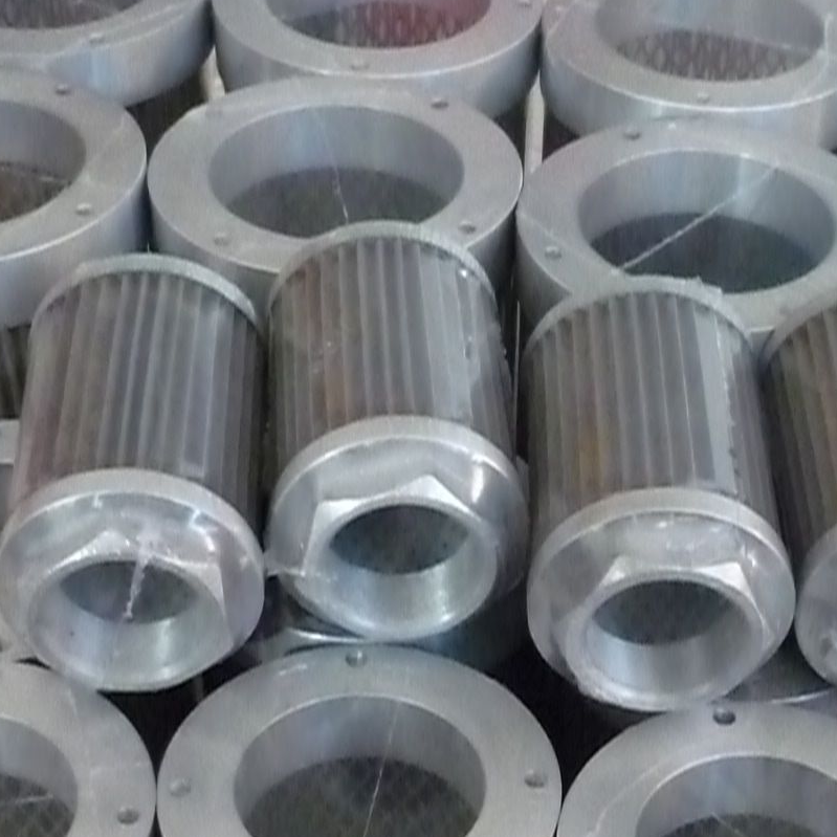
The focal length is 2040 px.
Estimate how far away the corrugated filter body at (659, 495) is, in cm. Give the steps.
Endpoints: (606, 290), (680, 708)
True size ~ 12.0 cm
Apparent size = sqrt((680 - 606)**2 + (708 - 290)**2) = 424 px
Depth = focal length * true size / apparent size = 2040 * 12.0 / 424 = 57.7 cm
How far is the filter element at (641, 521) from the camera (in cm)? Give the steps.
Endpoints: (606, 290), (679, 709)
True size ~ 12.0 cm
Apparent size = sqrt((679 - 606)**2 + (709 - 290)**2) = 425 px
Depth = focal length * true size / apparent size = 2040 * 12.0 / 425 = 57.6 cm
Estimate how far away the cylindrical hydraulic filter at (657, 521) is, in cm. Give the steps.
Endpoints: (655, 277), (663, 713)
True size ~ 12.3 cm
Apparent size = sqrt((663 - 655)**2 + (713 - 277)**2) = 436 px
Depth = focal length * true size / apparent size = 2040 * 12.3 / 436 = 57.6 cm
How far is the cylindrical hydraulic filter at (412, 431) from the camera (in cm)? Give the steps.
Endpoints: (397, 223), (397, 642)
True size ~ 11.9 cm
Apparent size = 642 - 223 = 419 px
Depth = focal length * true size / apparent size = 2040 * 11.9 / 419 = 57.9 cm
